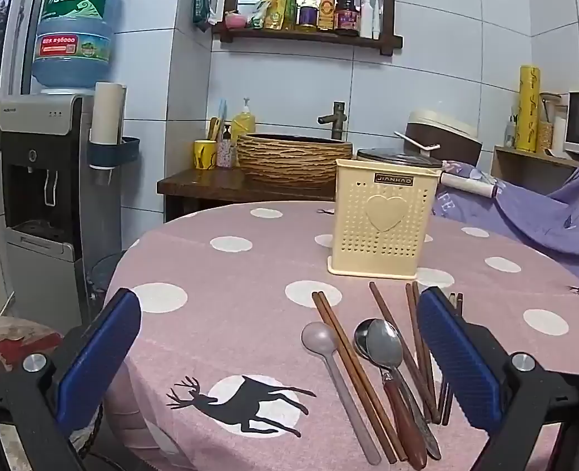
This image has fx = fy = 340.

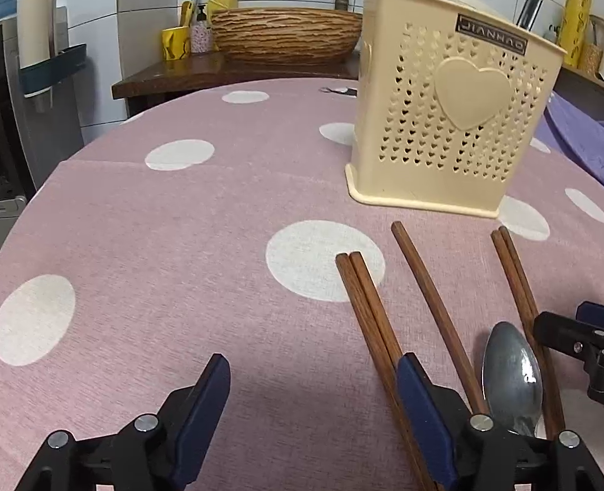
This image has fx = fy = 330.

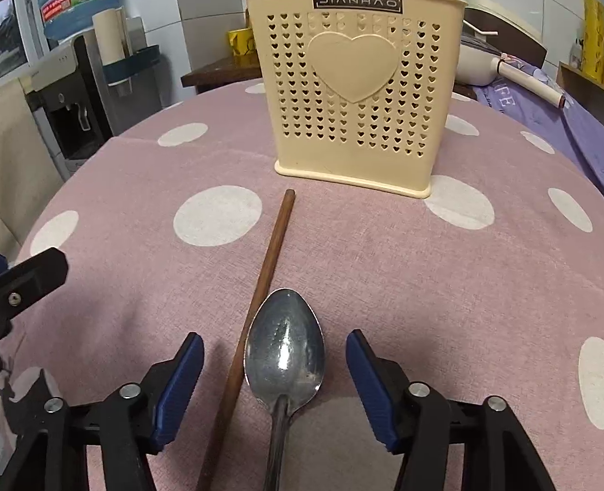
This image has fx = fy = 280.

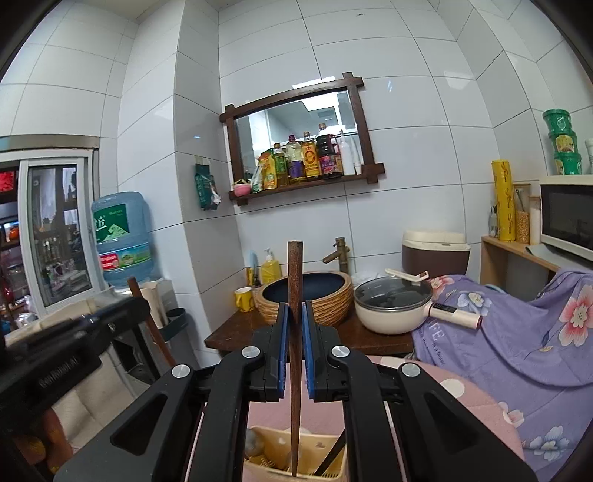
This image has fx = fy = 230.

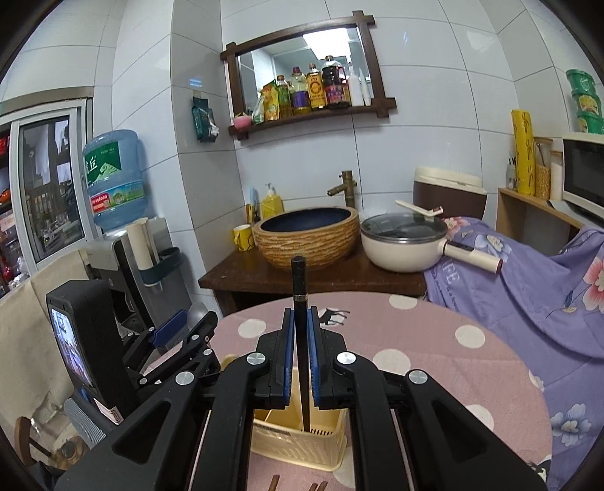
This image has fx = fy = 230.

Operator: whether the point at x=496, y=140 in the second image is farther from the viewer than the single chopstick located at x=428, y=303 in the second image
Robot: Yes.
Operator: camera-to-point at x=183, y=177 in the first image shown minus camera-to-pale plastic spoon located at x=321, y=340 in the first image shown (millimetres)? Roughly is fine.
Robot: By about 740 millimeters.
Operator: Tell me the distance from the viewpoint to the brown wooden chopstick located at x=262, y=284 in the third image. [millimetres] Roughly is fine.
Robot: Approximately 155 millimeters.
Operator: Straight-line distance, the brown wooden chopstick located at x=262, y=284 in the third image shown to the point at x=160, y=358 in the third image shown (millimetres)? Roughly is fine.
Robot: Approximately 69 millimeters.
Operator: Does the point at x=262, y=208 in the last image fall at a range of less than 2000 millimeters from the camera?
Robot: Yes.
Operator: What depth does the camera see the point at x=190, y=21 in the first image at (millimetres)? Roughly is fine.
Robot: Its depth is about 968 millimeters.
